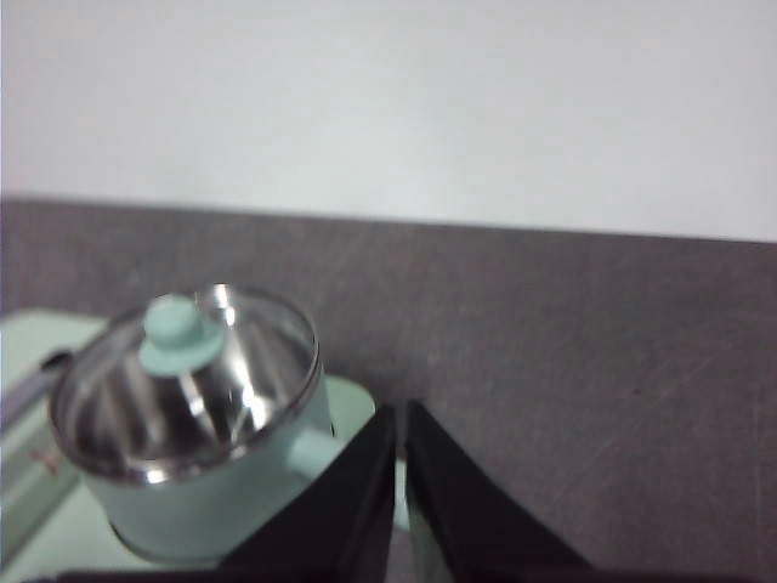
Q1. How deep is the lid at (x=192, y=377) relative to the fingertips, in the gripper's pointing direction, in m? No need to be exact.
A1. 0.19m

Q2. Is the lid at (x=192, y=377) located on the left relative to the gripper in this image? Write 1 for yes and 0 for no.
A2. 1

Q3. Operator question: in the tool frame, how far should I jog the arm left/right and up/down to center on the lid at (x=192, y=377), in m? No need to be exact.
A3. left 0.12m / down 0.10m

